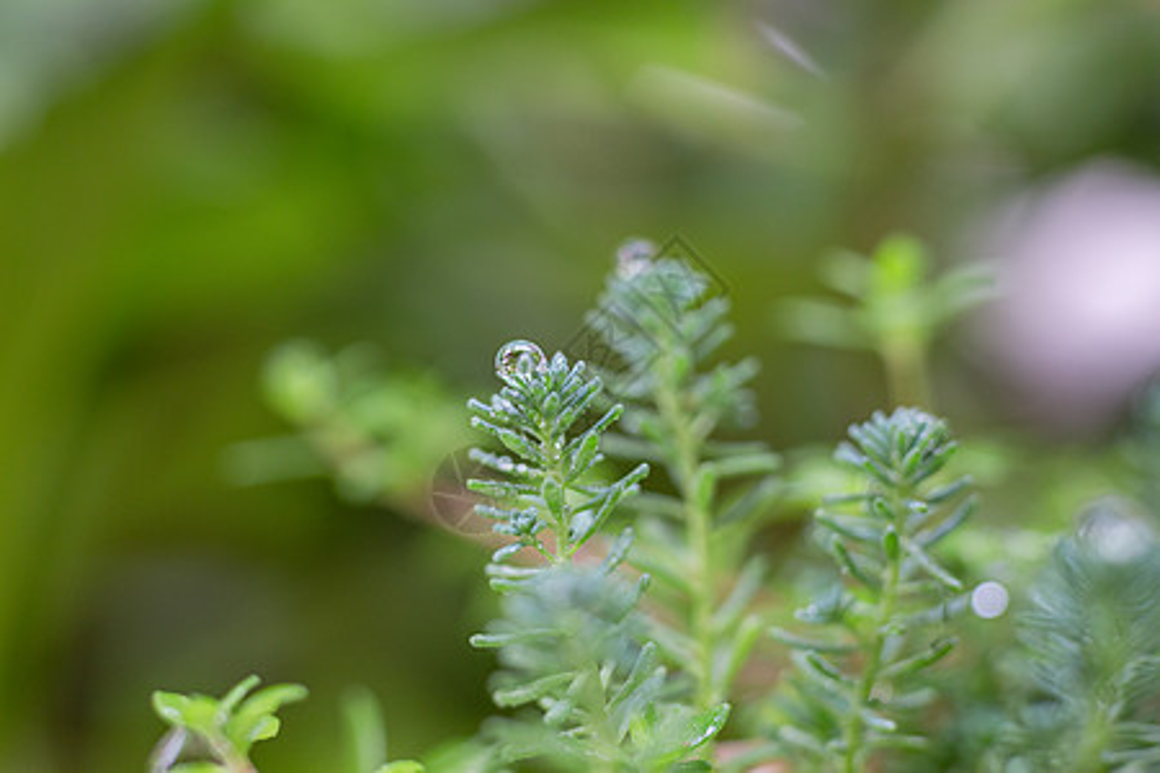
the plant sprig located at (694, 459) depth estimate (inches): 9.4
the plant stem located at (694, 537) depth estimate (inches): 9.2
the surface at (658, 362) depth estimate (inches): 9.0
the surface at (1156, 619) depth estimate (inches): 7.8
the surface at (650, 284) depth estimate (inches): 8.7
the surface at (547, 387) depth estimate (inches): 7.2
